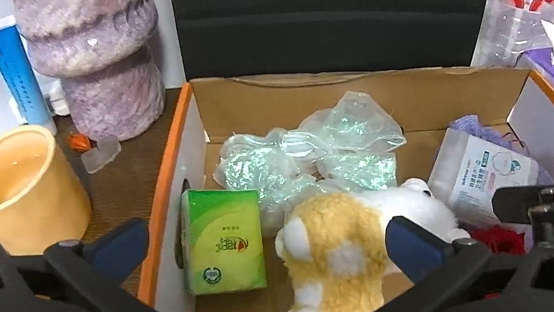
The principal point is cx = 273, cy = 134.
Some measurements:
so where's the yellow mug relative to the camera? x, y, z please, in centimetres, axes x right, y down, z forward.
(-16.2, 6.5, 24.8)

What is the camera-relative position of the green tissue pack, in centimetres, with the axes x right, y down, z forward?
(-2.9, 7.1, 22.9)

Give the 3D coordinates of the plush toy relative to the camera origin, in centimetres, with the axis convention x right, y down, z forward.
(3.3, 6.0, 18.9)

